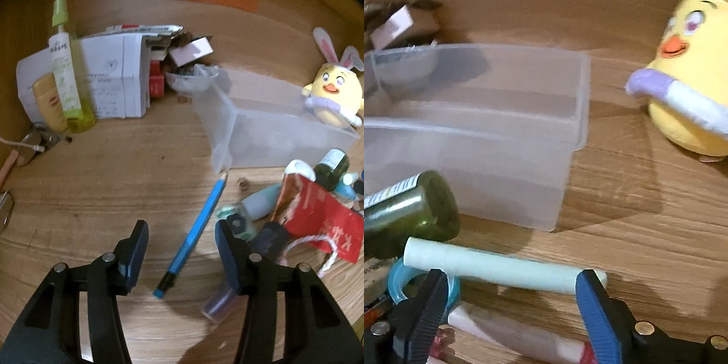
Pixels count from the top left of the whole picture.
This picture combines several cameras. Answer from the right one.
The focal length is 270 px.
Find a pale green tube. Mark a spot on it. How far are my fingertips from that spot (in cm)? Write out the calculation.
Where the fingertips would meet: at (512, 283), depth ≈ 12.9 cm
Pale green tube: at (498, 265), depth ≈ 13.1 cm
Forward = object depth − fingertip depth = 13.1 − 12.9 = 0.2 cm
Right of the fingertips ≈ -0.7 cm
Down from the fingertips ≈ -0.9 cm
Distance = √(forward² + right² + down²) = √(0.2² + (-0.7)² + (-0.9)²) = 1.2 cm
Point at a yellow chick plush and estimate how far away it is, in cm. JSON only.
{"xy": [720, 81], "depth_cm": 14.6}
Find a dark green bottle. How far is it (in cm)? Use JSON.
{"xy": [406, 212], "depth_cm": 13.3}
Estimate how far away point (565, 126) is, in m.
0.260
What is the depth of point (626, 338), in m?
0.068
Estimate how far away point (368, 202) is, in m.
0.142
